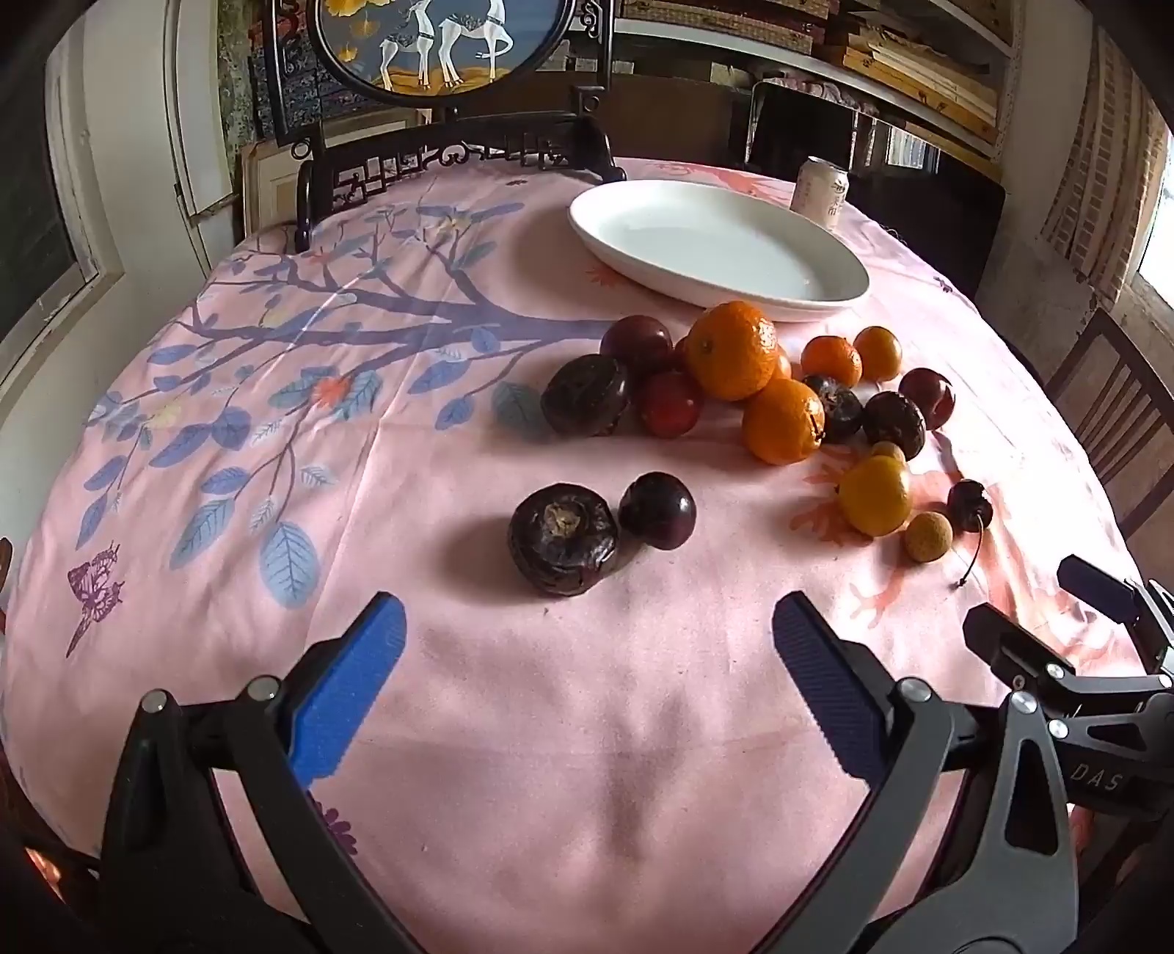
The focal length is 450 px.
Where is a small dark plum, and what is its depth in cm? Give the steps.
Location: (658, 508)
Edge pixels: (627, 490), (693, 529)
Size in the image = √((693 - 627)² + (529 - 490)²) = 77 px
Actual size ≈ 2.8 cm
Depth = focal length × actual size / size in the image = 450 × 2.8 / 77 = 16.4 cm
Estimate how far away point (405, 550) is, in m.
0.17
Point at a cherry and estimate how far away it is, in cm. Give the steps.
Location: (670, 402)
Edge pixels: (646, 427), (693, 380)
Size in the image = √((693 - 646)² + (427 - 380)²) = 66 px
Actual size ≈ 3.1 cm
Depth = focal length × actual size / size in the image = 450 × 3.1 / 66 = 21.1 cm
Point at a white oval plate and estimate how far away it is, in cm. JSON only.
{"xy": [706, 246], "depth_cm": 35.4}
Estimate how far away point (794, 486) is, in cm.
19.8
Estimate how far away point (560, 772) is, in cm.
11.8
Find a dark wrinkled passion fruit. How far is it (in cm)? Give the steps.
Location: (564, 534)
Edge pixels: (538, 491), (589, 588)
Size in the image = √((589 - 538)² + (588 - 491)²) = 110 px
Actual size ≈ 4.0 cm
Depth = focal length × actual size / size in the image = 450 × 4.0 / 110 = 16.4 cm
